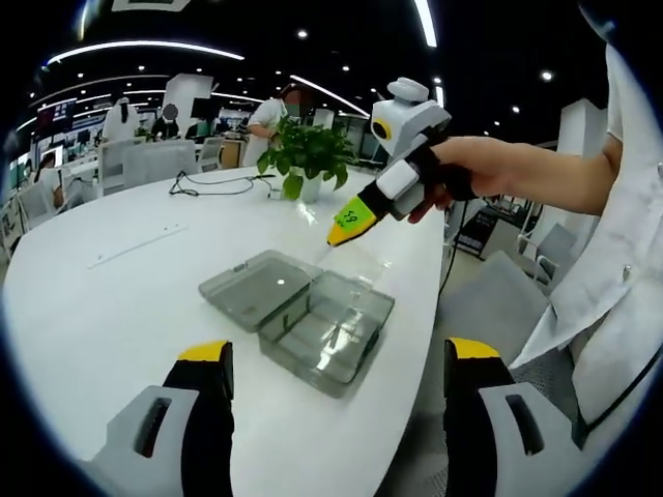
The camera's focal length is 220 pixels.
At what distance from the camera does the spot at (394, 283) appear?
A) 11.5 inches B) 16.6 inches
B) 16.6 inches

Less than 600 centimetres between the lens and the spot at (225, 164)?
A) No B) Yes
B) Yes

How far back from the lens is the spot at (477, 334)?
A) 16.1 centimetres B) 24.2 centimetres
B) 24.2 centimetres

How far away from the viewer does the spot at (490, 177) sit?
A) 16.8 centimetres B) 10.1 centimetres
A) 16.8 centimetres

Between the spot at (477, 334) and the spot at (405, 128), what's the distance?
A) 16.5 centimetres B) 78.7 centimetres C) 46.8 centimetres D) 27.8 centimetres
D) 27.8 centimetres

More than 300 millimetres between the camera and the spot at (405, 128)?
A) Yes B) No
B) No

